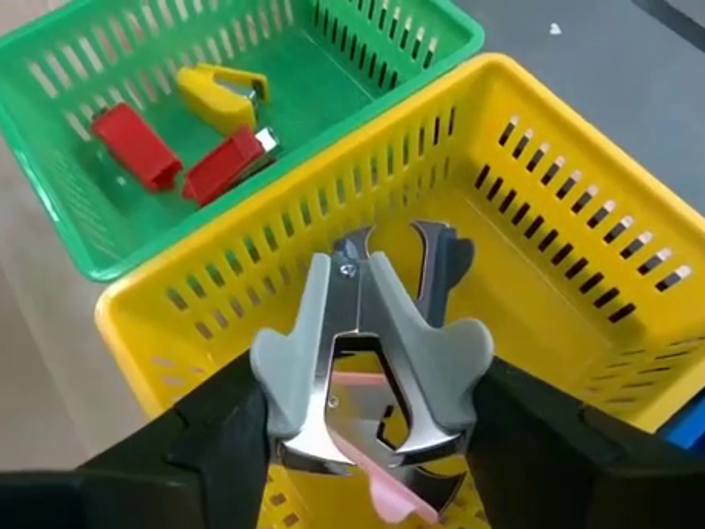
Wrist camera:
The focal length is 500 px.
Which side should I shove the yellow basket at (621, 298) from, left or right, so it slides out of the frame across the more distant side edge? Right.
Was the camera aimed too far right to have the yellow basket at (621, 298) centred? No.
